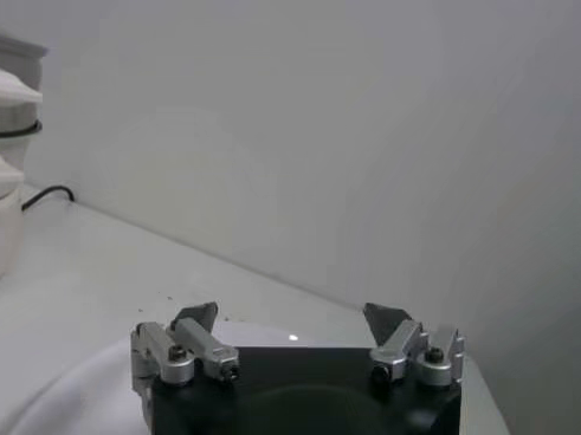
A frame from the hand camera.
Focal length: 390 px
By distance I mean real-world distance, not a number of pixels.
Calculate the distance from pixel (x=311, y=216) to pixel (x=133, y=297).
Approximately 24.8 centimeters
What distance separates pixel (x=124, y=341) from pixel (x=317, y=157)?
Approximately 32.1 centimeters
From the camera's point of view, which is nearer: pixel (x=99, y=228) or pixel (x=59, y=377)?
Pixel (x=59, y=377)
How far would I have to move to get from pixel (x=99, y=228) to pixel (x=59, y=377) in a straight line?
Approximately 29.7 centimeters
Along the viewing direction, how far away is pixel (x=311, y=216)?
Approximately 53.0 centimeters
